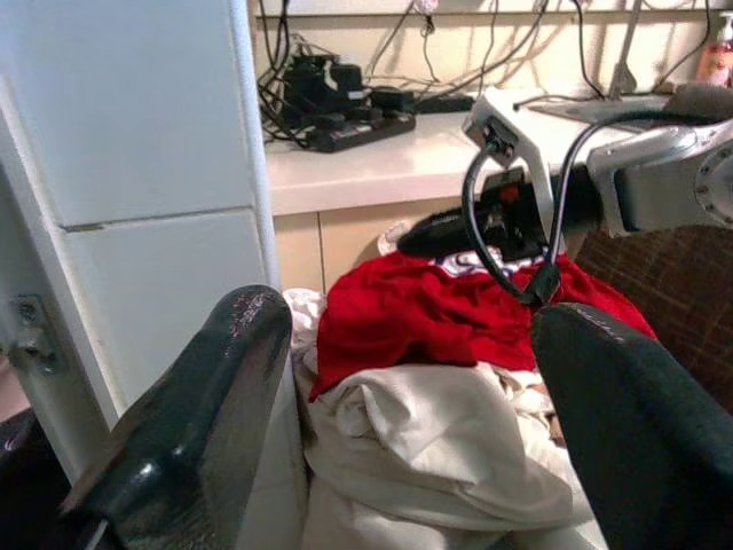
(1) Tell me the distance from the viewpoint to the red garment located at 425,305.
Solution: approx. 449 millimeters
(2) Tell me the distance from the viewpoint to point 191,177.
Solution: approx. 290 millimeters
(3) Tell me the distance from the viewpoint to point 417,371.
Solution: approx. 362 millimeters
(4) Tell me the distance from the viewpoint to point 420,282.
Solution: approx. 477 millimeters
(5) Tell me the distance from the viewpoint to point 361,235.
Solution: approx. 645 millimeters
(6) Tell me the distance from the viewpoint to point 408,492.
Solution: approx. 330 millimeters
